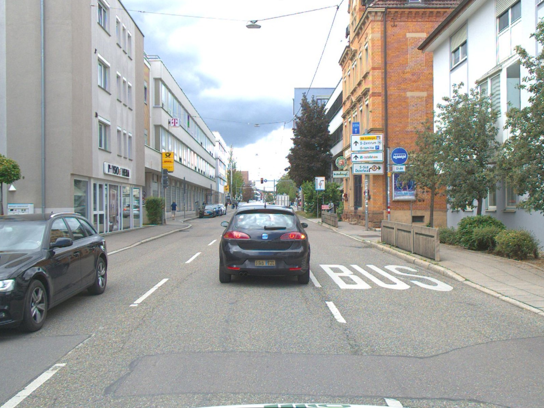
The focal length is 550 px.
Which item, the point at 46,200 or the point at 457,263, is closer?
the point at 457,263

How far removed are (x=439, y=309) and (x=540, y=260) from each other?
608 centimetres

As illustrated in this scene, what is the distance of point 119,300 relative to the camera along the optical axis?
30.2 feet

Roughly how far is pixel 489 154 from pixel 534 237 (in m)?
2.69

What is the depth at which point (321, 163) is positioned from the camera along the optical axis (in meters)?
57.5

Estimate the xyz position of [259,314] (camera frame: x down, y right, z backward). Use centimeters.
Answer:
(145, -18, -761)

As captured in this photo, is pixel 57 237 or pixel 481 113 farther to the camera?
pixel 481 113

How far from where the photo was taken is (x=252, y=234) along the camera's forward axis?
9.68 metres

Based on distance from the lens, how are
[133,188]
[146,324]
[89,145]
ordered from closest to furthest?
[146,324] < [89,145] < [133,188]

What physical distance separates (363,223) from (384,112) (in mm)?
6728

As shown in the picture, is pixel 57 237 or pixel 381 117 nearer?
pixel 57 237

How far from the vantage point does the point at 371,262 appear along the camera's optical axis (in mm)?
14581

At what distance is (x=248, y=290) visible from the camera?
9733mm

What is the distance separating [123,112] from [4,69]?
8738 mm

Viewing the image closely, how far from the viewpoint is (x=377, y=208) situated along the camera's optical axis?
3024 centimetres

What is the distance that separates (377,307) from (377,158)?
72.3ft

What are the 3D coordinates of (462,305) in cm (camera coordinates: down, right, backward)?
(154, 302, -867)

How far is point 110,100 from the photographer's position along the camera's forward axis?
27267 mm

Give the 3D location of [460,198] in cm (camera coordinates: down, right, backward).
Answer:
(-16, 588, -1702)

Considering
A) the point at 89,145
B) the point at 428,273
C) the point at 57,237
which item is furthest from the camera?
the point at 89,145

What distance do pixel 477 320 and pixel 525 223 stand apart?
10.7 meters

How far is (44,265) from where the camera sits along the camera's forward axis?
7.56 metres

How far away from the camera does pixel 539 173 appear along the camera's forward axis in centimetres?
1337
